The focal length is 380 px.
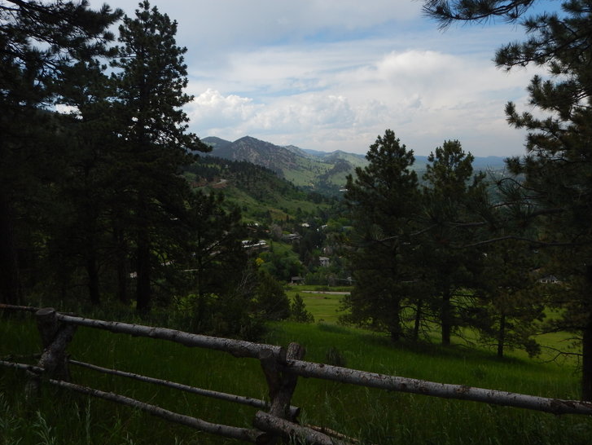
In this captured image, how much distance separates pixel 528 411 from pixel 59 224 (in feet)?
47.8

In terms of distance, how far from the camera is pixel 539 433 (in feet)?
10.7

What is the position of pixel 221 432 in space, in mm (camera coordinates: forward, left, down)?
(3226, 618, 1753)

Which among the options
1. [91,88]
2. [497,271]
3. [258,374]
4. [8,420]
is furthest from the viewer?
[497,271]

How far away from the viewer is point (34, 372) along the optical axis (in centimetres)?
376

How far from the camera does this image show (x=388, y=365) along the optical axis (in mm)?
10072

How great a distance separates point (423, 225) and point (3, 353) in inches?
244

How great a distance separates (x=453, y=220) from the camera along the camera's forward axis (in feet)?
19.6

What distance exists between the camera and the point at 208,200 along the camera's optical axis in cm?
1617

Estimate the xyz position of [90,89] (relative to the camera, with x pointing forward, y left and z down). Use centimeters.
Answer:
(1325, 710, -461)

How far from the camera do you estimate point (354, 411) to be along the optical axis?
4.67m

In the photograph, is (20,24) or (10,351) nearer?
(10,351)

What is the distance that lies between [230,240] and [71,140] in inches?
284

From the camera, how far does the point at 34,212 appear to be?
420 inches

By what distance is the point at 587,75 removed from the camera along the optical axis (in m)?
5.89

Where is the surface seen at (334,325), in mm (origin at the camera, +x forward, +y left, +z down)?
(27696, -2774, 7441)

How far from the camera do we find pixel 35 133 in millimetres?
9882

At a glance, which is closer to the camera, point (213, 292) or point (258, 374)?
point (258, 374)

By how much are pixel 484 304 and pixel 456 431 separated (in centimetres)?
1991

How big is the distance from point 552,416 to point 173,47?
17.3 m

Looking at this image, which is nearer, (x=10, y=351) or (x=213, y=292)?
(x=10, y=351)

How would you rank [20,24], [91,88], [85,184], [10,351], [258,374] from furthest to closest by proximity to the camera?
[85,184] → [91,88] → [20,24] → [258,374] → [10,351]

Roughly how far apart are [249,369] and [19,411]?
3.78 metres
